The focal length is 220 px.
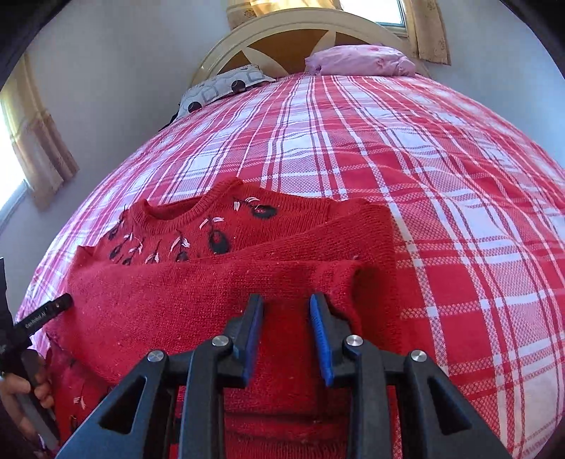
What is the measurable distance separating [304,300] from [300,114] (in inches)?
16.75

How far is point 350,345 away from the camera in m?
0.072

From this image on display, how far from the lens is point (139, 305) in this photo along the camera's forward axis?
0.140 m

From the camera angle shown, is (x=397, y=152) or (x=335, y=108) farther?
(x=335, y=108)

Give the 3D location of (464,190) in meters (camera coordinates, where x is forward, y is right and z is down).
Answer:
(0.160, 0.183, -0.053)

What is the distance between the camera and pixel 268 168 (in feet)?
0.856

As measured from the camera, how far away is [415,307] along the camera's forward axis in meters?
0.105

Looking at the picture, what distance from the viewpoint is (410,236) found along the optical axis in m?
0.140

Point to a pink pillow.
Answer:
[360,60]

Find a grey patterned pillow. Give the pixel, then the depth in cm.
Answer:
(222, 88), 95.5 cm

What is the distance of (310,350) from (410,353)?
0.050 metres

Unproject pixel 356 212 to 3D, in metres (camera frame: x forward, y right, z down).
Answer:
(0.145, 0.050, -0.022)

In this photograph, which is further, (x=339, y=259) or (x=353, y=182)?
(x=353, y=182)

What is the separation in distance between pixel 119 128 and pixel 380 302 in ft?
6.784

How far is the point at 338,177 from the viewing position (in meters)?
0.214

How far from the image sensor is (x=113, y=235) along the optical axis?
251mm

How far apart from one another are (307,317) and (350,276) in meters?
0.031

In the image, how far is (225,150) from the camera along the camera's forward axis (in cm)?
34.3

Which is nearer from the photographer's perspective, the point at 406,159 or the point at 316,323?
the point at 316,323
